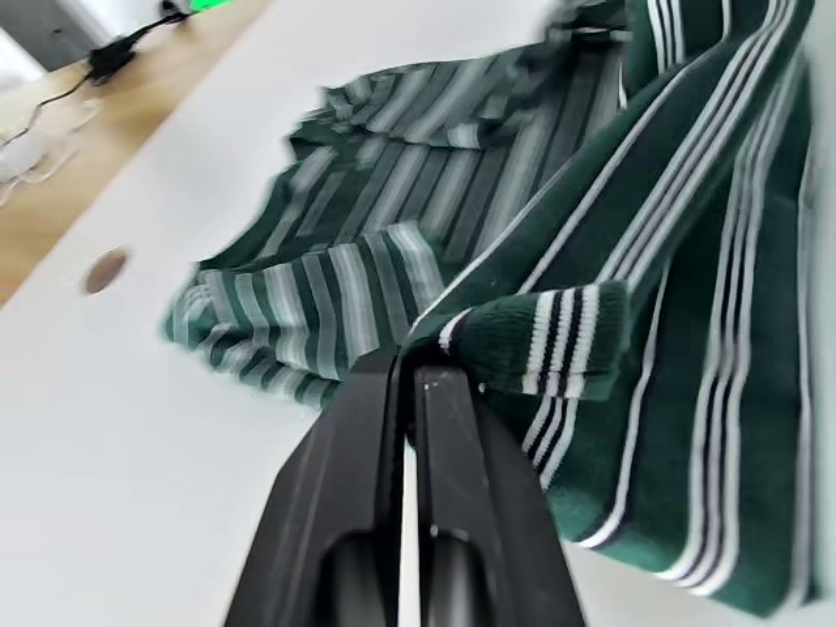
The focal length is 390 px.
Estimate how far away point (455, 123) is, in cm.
24.7
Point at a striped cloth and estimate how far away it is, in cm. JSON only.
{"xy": [625, 257], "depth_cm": 12.1}
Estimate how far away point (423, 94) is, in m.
0.290
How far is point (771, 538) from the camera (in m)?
0.102
